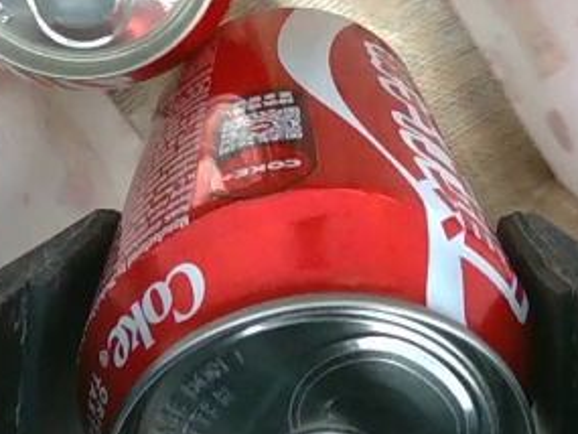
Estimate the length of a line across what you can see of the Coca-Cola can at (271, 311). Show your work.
True span: about 6.0 cm
Edge pixels: (92, 311), (528, 311)
Apparent span = 528 - 92 = 436 px
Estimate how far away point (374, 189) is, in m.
0.108
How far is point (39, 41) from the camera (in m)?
0.150
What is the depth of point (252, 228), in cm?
10.2
